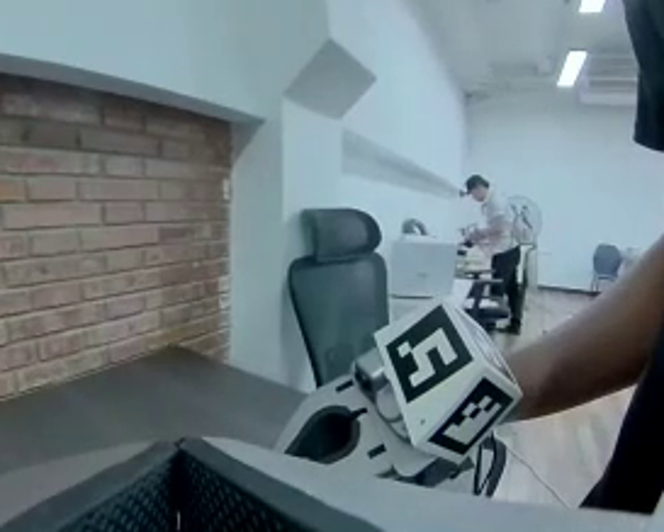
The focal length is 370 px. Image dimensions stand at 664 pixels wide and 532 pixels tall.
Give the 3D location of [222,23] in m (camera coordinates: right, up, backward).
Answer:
(-0.243, 0.648, -0.834)

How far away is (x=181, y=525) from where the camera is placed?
0.10 m

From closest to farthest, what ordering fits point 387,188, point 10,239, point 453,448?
point 453,448 < point 10,239 < point 387,188

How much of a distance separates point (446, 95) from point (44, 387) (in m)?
4.59

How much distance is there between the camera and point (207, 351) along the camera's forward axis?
1117 mm

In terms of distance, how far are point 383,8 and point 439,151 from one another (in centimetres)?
170.5

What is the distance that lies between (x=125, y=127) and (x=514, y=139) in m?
6.09

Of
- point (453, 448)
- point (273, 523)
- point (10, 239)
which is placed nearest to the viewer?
point (273, 523)

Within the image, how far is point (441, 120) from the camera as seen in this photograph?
3.86 metres

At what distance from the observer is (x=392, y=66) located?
7.998 ft

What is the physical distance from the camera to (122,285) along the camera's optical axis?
0.79m

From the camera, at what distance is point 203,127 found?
0.99 meters

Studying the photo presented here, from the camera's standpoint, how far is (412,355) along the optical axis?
268 millimetres

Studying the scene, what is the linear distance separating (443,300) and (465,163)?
6.10 metres

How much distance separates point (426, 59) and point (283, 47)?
2.89 m

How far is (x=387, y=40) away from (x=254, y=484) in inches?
109.96

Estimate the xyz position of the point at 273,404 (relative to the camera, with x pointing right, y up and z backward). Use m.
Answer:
(-0.109, -0.291, -0.752)

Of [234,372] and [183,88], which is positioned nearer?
[183,88]

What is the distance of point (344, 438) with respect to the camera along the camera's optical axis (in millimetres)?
318

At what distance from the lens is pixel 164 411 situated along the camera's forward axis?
0.64m

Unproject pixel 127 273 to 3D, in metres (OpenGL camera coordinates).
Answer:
(-0.487, -0.022, -0.796)

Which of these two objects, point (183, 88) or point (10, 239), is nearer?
point (10, 239)

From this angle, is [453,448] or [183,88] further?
[183,88]
